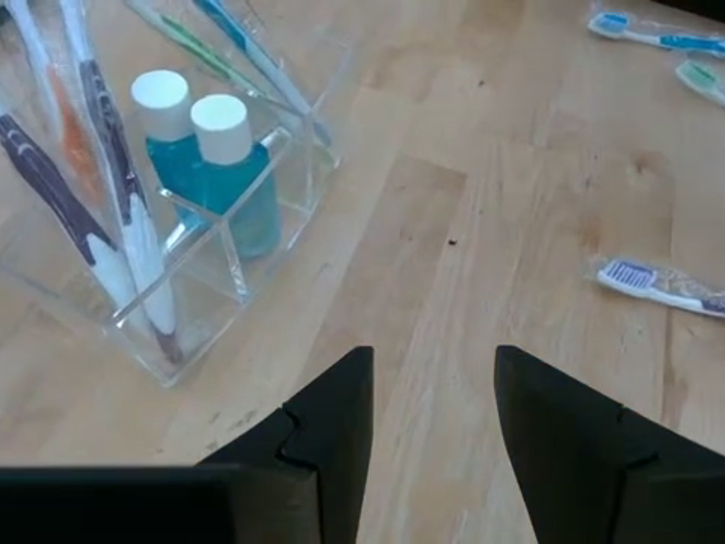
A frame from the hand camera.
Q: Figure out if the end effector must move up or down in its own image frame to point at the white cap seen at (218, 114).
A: up
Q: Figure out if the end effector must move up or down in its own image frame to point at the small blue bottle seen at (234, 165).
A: up
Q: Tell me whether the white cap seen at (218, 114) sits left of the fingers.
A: yes
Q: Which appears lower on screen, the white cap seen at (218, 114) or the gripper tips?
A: the gripper tips
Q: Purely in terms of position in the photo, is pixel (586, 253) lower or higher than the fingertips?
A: higher
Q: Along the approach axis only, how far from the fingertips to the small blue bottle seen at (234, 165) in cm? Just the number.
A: 11.3
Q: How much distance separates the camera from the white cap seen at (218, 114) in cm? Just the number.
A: 19.7
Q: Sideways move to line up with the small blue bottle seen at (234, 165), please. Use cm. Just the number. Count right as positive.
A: -7.5
